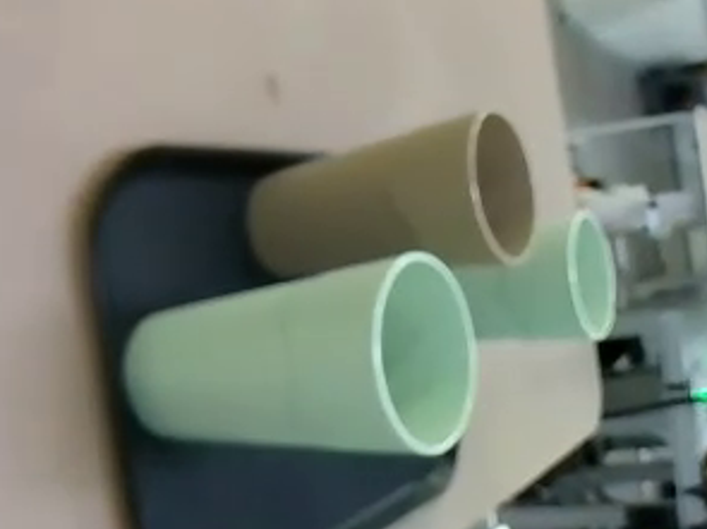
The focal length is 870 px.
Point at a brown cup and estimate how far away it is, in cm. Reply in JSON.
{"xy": [442, 187], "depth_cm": 44.6}
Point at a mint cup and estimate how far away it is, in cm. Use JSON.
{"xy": [355, 355], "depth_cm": 34.6}
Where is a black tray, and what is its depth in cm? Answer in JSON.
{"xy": [233, 523], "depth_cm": 47.5}
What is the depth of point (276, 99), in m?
0.559
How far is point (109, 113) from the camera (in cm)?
42.5
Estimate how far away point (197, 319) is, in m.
0.399
